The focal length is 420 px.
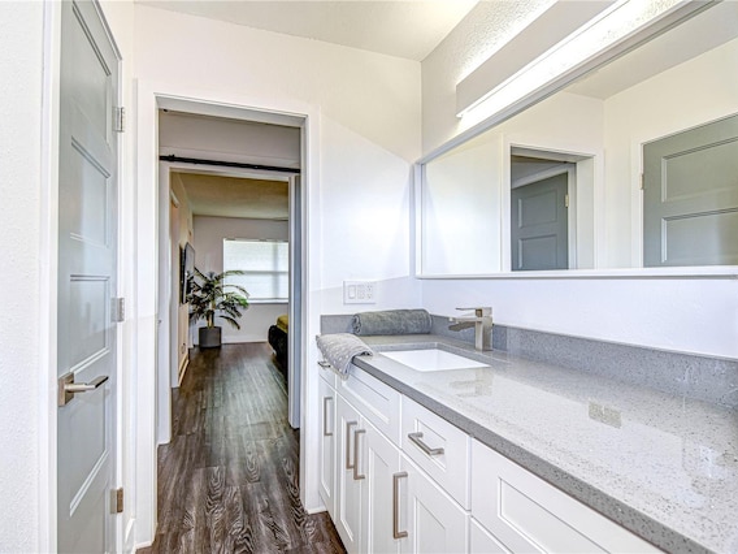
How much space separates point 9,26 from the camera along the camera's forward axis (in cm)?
78

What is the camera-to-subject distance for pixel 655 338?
114 cm

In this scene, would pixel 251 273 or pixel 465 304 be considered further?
pixel 251 273

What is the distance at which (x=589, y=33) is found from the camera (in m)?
1.30

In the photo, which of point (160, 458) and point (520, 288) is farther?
point (160, 458)

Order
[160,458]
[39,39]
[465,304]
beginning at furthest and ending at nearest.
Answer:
1. [160,458]
2. [465,304]
3. [39,39]

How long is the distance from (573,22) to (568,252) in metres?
0.73

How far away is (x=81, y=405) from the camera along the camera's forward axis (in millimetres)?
1197

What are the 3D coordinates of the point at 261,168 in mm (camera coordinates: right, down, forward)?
(-766, -772, 2962)

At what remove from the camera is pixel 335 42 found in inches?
84.3

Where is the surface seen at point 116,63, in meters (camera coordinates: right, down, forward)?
(-0.98, -0.83, 1.61)

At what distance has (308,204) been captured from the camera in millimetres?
2100

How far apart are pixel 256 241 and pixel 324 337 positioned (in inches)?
246

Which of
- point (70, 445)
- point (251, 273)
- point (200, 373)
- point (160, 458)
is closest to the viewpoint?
point (70, 445)

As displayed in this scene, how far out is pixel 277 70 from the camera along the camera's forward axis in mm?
2060

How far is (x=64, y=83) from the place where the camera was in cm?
105

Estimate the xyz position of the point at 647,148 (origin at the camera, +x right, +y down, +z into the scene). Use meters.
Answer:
(0.76, -0.35, 1.16)

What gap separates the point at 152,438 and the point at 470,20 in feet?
7.83

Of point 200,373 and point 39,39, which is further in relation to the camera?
point 200,373

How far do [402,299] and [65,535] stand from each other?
1.66 metres

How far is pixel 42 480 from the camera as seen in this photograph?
36.0 inches

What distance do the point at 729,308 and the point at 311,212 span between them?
1.63 meters

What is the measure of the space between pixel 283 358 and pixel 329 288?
3.56m
